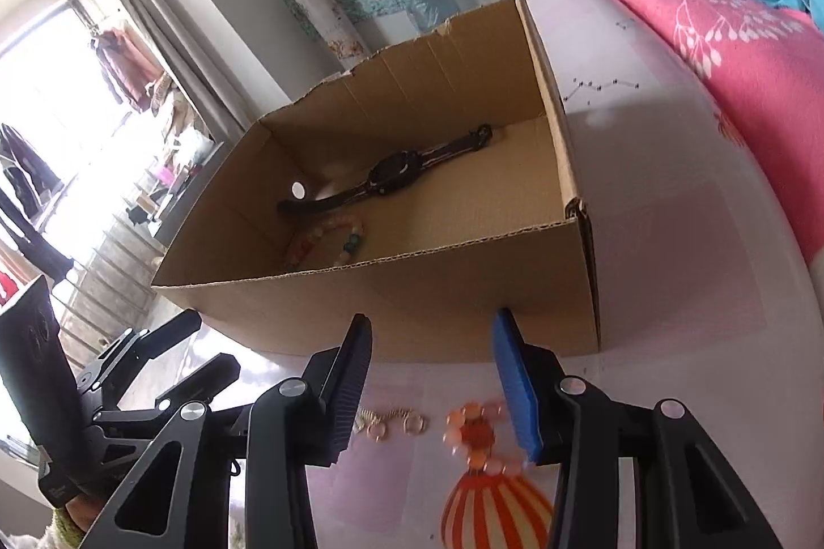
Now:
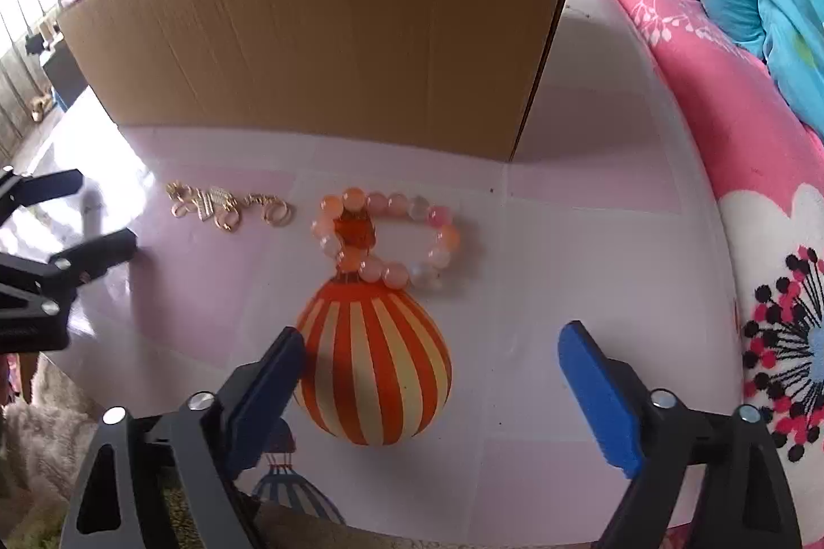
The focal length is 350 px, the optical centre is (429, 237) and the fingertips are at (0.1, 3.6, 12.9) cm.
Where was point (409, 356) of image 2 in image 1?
[530, 526]
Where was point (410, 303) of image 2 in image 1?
[527, 485]
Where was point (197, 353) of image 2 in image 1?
[373, 529]
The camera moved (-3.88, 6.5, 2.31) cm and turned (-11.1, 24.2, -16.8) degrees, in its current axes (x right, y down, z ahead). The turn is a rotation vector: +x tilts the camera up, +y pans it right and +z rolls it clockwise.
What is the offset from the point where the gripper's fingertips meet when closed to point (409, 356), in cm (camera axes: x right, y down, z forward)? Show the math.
Same point in image 1: (530, 526)
Lens distortion: too large to triangulate
Estimated depth ≈ 11.7 cm
Right of the camera ≈ -0.7 cm
Down from the camera ≈ 4.2 cm
From the fingertips = (right, down, depth) - fingertips = (-0.7, 4.2, 11.7) - (0.1, 3.6, 12.9) = (-0.8, 0.6, -1.2) cm
If I closed now, would that point be between the fingertips? yes
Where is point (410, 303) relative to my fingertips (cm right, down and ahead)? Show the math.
Same point in image 1: (527, 485)
Lens distortion: too large to triangulate
Estimated depth ≈ 12.7 cm
Right of the camera = (x - centre x) * depth / focal length = (410 - 429) * 12.7 / 350 = -0.7 cm
Down from the camera = (y - centre y) * depth / focal length = (303 - 237) * 12.7 / 350 = 2.4 cm
From the fingertips = (right, down, depth) - fingertips = (-0.7, 2.4, 12.7) - (0.1, 3.6, 12.9) = (-0.8, -1.2, -0.2) cm
If I closed now, would that point be between the fingertips? maybe
